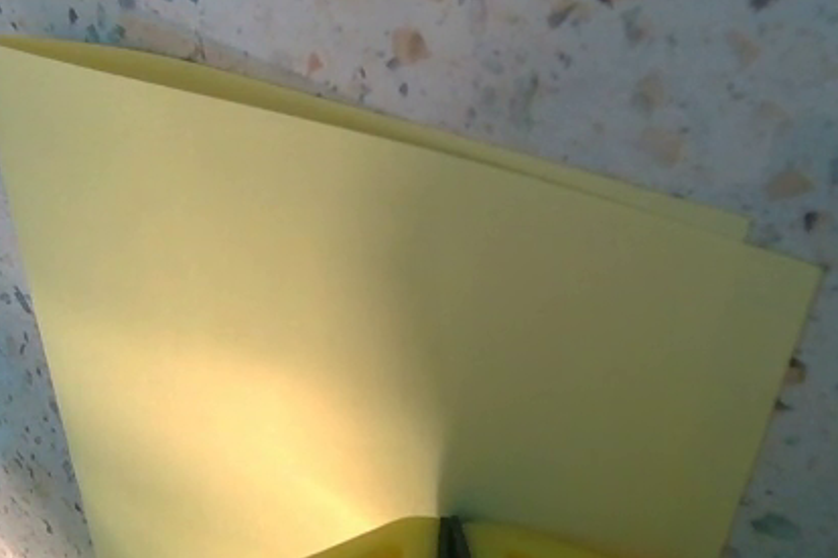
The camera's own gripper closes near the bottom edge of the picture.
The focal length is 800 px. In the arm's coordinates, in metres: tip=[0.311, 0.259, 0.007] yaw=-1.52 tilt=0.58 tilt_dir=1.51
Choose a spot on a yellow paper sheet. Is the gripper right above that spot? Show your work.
Yellow paper sheet: at (321, 325)
Going straight down, the gripper lands at: (457, 553)
Error right in the picture: about -0.018 m
Error up in the picture: about 0.026 m
Picture right, in the arm's axes = (cos(yaw), sin(yaw)) = (cos(-1.52), sin(-1.52)) = (0.051, -0.999)
Picture up, in the arm's axes = (-sin(yaw), cos(yaw)) = (0.999, 0.051)
Move = error right * picture right + error up * picture up = -0.018 * (0.051, -0.999) + 0.026 * (0.999, 0.051) = (0.025, 0.019) m
Goal = tip + move = (0.311, 0.259) + (0.025, 0.019) = (0.336, 0.278) m
Length of the move = sqrt(0.025^2 + 0.019^2) = 0.031 m
Lined up (within 0.02 m)? 0.031 >= 0.02, so no
